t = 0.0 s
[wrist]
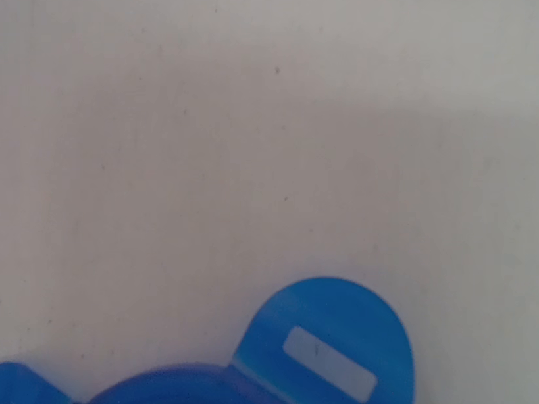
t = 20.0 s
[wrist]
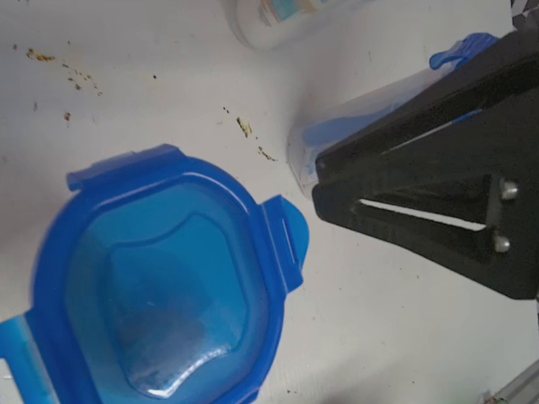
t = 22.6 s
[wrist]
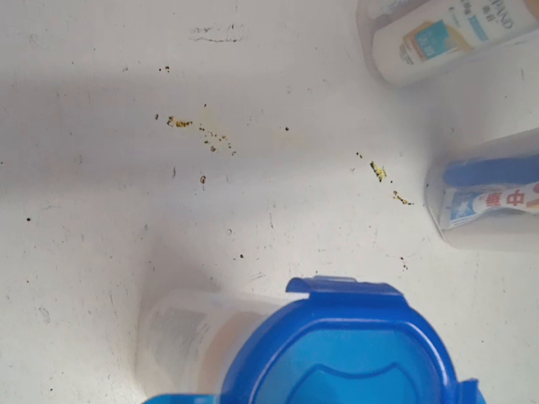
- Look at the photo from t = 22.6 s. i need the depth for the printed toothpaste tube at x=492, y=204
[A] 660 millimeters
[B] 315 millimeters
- [B] 315 millimeters
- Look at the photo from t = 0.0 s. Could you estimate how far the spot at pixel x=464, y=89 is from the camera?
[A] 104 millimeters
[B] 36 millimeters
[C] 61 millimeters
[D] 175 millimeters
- [A] 104 millimeters
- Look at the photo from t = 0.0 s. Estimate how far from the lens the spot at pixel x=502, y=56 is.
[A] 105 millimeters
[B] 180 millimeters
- [A] 105 millimeters
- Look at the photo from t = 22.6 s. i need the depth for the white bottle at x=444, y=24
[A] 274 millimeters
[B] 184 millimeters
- [A] 274 millimeters
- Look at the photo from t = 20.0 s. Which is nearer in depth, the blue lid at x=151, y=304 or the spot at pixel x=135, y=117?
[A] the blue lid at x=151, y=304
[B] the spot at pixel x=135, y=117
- [A] the blue lid at x=151, y=304
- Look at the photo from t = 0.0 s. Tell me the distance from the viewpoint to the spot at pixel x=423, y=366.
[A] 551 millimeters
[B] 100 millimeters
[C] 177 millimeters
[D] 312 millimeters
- [B] 100 millimeters
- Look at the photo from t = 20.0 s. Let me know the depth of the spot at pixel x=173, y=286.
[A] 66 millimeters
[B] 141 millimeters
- [B] 141 millimeters
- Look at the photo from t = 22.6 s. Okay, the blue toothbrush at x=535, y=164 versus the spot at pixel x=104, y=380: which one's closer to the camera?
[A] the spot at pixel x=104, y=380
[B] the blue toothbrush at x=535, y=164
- [A] the spot at pixel x=104, y=380
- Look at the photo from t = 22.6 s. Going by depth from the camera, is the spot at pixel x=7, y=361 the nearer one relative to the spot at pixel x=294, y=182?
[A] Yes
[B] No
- [A] Yes
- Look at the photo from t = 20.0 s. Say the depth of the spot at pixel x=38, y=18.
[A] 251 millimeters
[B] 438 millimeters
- [A] 251 millimeters
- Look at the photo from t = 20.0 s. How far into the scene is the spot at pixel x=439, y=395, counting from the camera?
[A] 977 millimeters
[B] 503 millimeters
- [B] 503 millimeters
